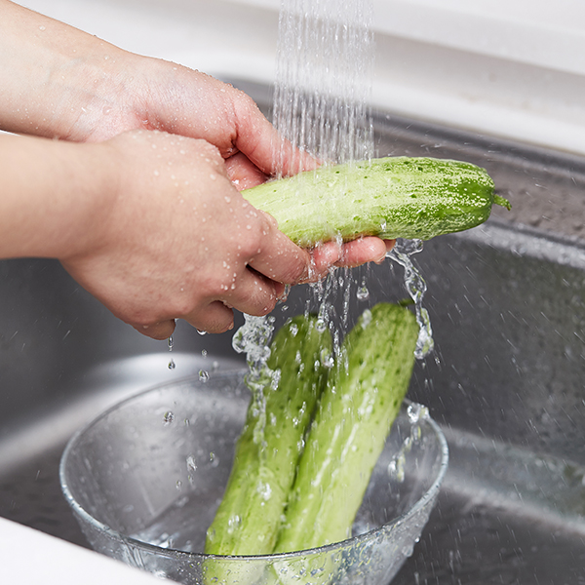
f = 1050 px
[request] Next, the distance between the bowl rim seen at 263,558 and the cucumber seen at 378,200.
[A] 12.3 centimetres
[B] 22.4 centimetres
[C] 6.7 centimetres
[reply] B
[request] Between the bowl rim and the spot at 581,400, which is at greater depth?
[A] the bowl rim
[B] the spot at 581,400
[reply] B
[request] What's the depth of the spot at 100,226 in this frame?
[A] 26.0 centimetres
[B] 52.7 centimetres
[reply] B
